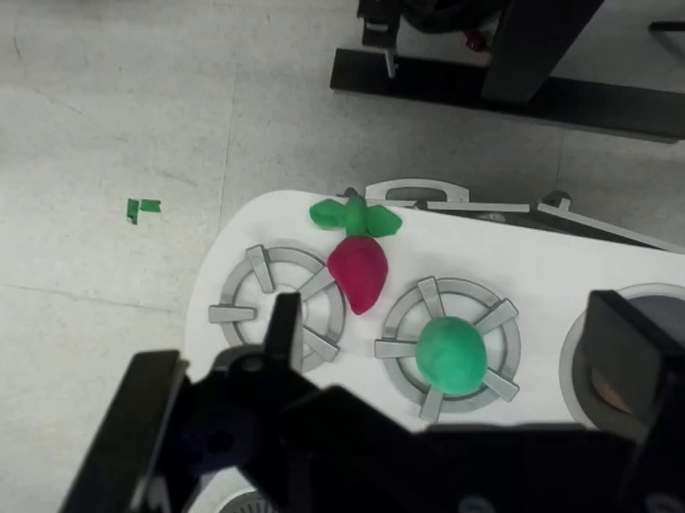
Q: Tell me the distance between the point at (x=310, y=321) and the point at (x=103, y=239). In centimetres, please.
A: 79.2 cm
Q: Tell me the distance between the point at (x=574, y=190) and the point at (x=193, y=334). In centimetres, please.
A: 72.1 cm
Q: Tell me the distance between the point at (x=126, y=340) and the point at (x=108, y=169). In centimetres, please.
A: 37.4 cm
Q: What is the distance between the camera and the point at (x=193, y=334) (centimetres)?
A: 57.7 cm
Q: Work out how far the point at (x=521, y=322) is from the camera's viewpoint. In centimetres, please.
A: 51.1 cm
